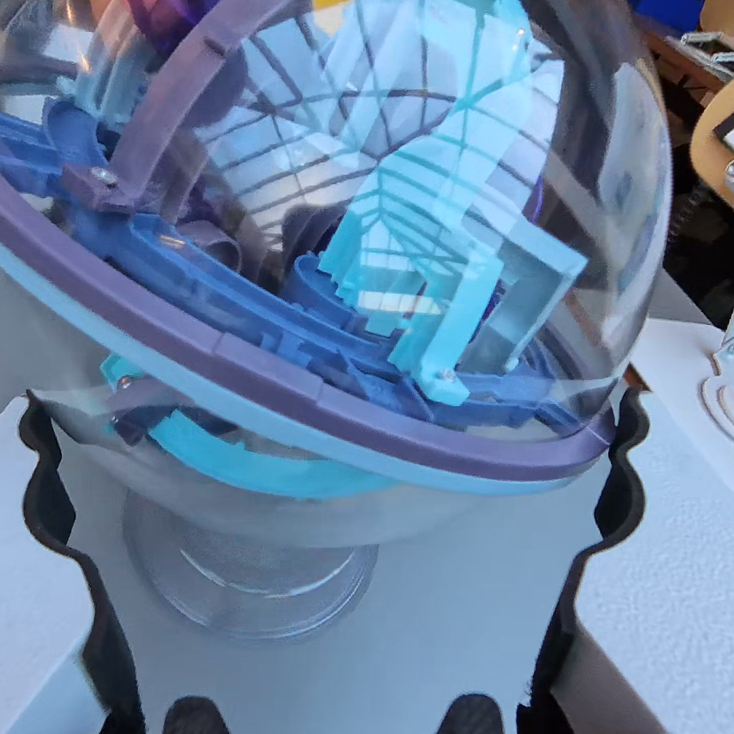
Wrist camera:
Prompt: What's the range from the camera to pixel (620, 362)? I need it in millimeters. Answer in JSON.
Response: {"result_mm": 115}

Prompt: I'd like to know how much farther pixel (658, 305) is than pixel (576, 322) from where the camera is. I need it in millimeters. Answer in JSON.
Response: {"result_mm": 437}

Prompt: If you measured straight from pixel (189, 475) to pixel (576, 322) with a ruler, what would you get? I need it in millimeters. Answer in JSON.
Response: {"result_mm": 76}

Prompt: depth from camera for pixel (189, 475)
I need it in millimeters. Answer in JSON.
Response: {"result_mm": 99}

Prompt: Can you tell how far pixel (556, 339) is from the camera? I need it in millimeters. Answer in JSON.
Response: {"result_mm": 100}

